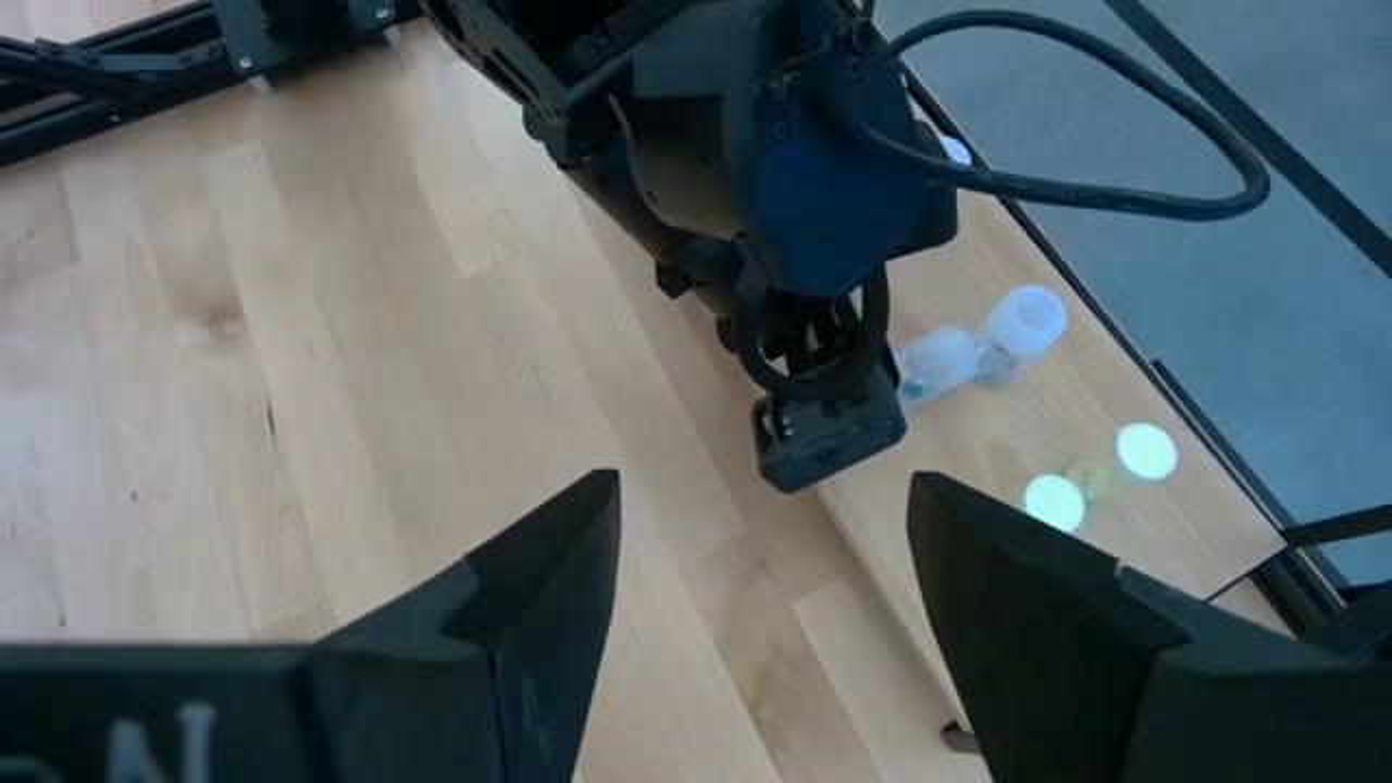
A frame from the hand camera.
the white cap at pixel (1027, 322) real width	36mm.
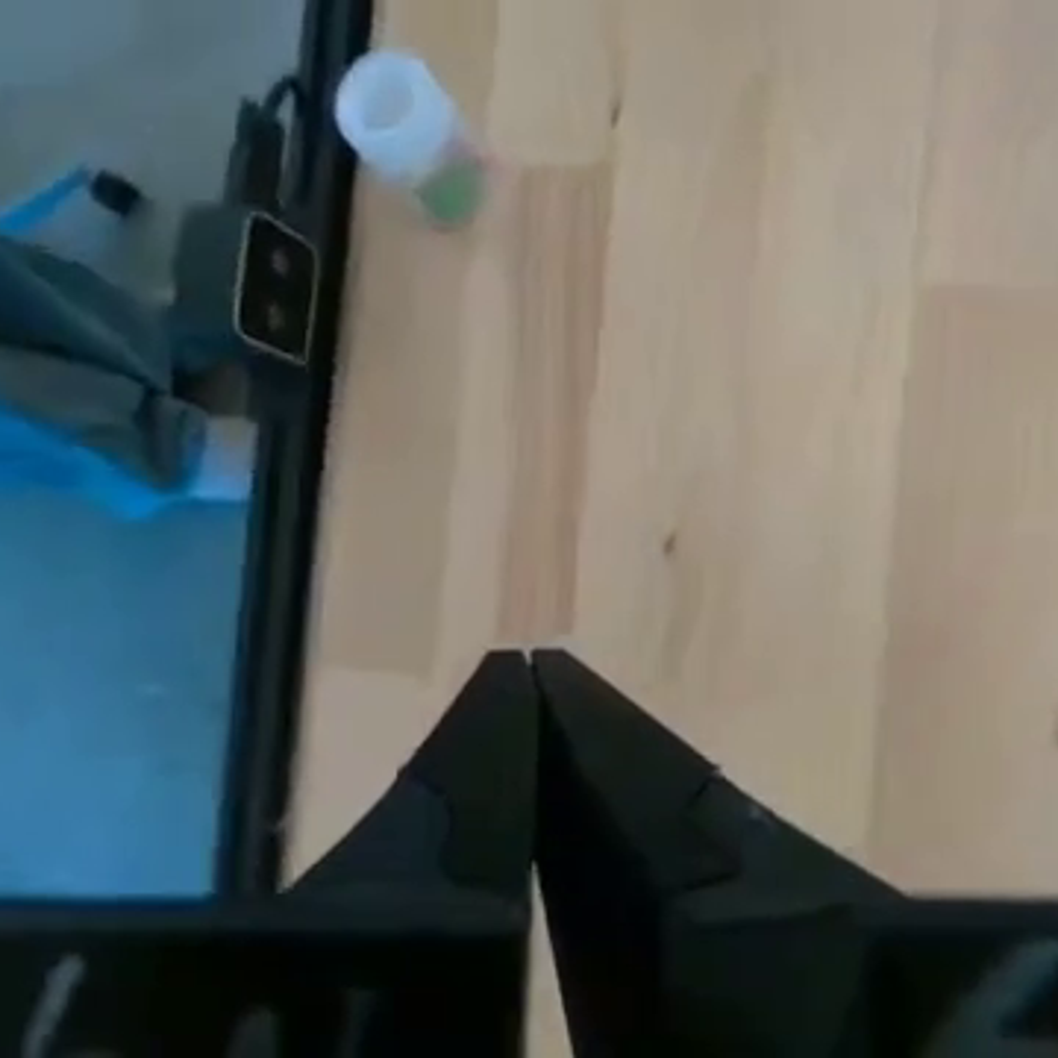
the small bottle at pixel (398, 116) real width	33mm.
